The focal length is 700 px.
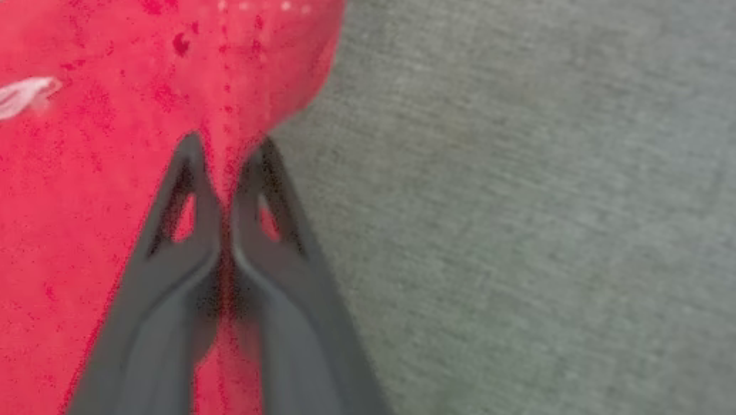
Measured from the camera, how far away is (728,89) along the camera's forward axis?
0.466ft

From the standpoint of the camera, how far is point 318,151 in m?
0.14

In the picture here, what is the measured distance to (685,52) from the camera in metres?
0.14

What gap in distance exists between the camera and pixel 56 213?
0.478ft

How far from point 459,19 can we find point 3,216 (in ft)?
0.35

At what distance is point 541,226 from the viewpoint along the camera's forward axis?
0.471ft

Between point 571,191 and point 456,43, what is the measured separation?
3.5 centimetres

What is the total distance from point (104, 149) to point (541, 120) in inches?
3.43

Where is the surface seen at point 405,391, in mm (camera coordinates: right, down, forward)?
(6, 35, 147)

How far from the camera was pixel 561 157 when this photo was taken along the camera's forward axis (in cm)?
14.2

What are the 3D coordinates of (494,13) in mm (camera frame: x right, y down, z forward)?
(24, -38, 140)

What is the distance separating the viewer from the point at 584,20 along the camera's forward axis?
5.53 inches

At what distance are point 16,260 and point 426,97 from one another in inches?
3.76

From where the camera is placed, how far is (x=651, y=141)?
0.14m

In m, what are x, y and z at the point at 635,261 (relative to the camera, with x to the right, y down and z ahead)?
(0.048, 0.009, 0.145)

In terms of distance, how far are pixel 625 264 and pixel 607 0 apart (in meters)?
0.05

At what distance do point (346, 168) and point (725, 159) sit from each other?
0.07 m

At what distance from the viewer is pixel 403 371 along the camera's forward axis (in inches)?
5.76
